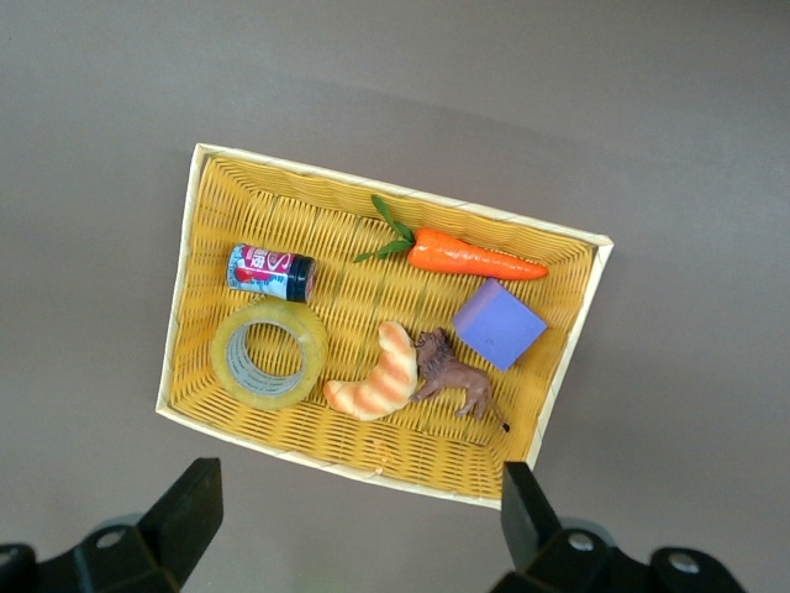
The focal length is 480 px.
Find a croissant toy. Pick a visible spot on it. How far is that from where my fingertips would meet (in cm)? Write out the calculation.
Where the fingertips would meet: at (366, 472), depth ~ 16.4 cm
Croissant toy: at (372, 398), depth ~ 49.7 cm
Forward = object depth - fingertip depth = 49.7 - 16.4 = 33.3 cm
Right of the fingertips ~ -1.6 cm
Down from the fingertips ~ 4.4 cm
Straight-line distance = sqrt(forward**2 + right**2 + down**2) = sqrt(33.3**2 + (-1.6)**2 + 4.4**2) = 33.6 cm
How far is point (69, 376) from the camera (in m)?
0.552
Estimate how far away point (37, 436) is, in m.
0.568
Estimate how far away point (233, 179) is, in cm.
47.0
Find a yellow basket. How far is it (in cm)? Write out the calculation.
Pixel: (275, 204)
Edge pixels: (176, 286), (563, 376)
Span in the image = sqrt((563 - 176)**2 + (376 - 286)**2) = 397 px
True span ~ 38.1 cm
Distance from the camera = focal length * true span / span in the image = 480 * 38.1 / 397 = 46.1 cm
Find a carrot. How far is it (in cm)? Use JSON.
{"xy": [435, 252], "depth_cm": 46.6}
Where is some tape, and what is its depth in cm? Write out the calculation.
Pixel: (262, 389)
Edge pixels: (213, 342), (324, 365)
Span in the image = sqrt((324 - 213)**2 + (365 - 342)**2) = 113 px
True span ~ 11.4 cm
Distance from the camera = focal length * true span / span in the image = 480 * 11.4 / 113 = 48.4 cm
